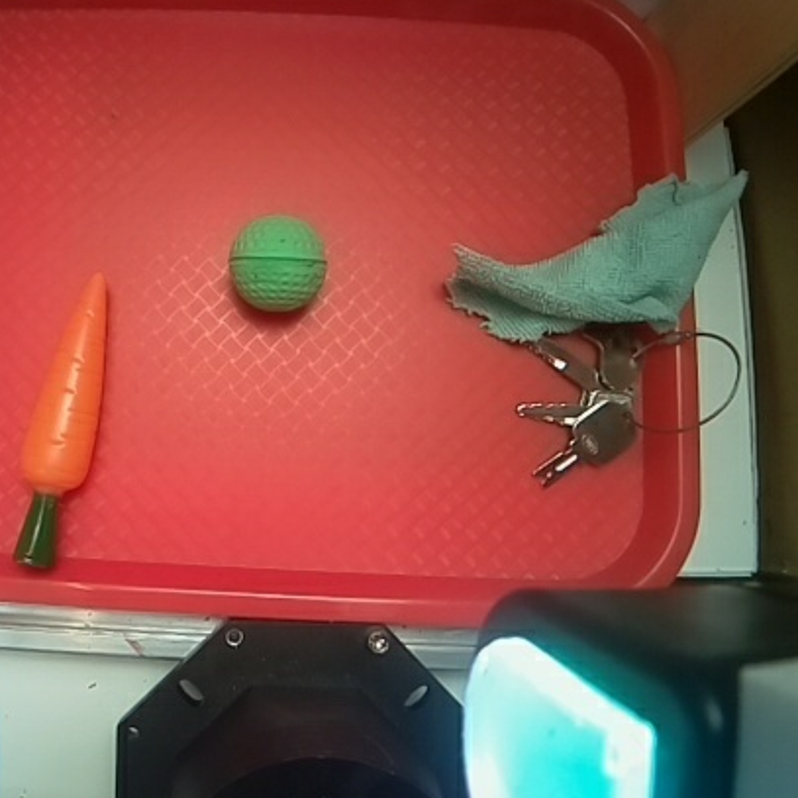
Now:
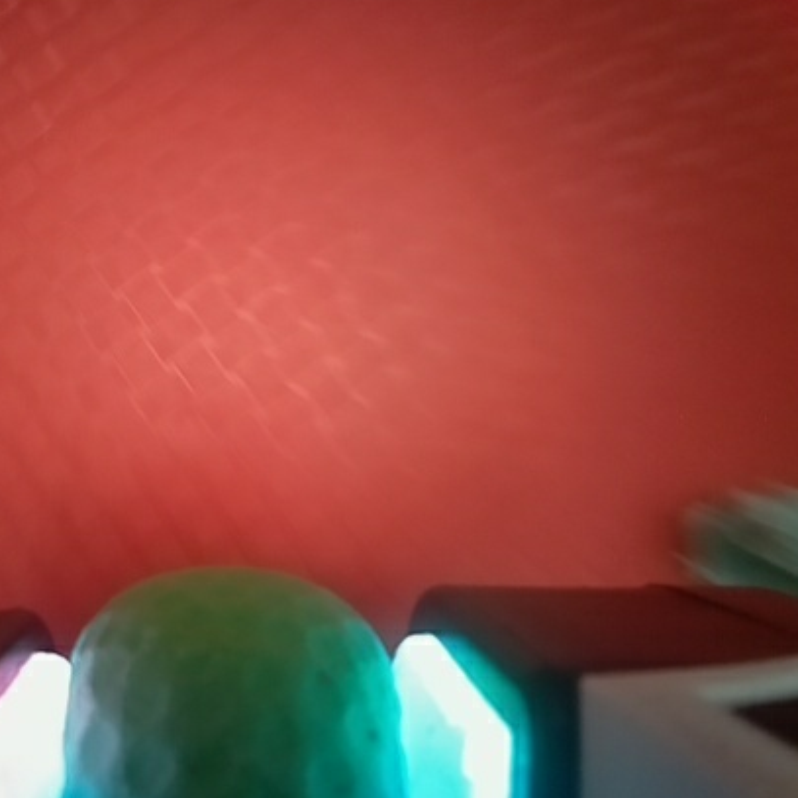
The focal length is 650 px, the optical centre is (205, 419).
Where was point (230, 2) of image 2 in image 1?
[212, 78]
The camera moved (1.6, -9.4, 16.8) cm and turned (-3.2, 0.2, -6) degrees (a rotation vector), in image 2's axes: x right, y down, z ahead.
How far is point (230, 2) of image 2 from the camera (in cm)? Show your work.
Same point in image 1: (212, 78)
Lens distortion: too large to triangulate
Depth ≈ 12.9 cm
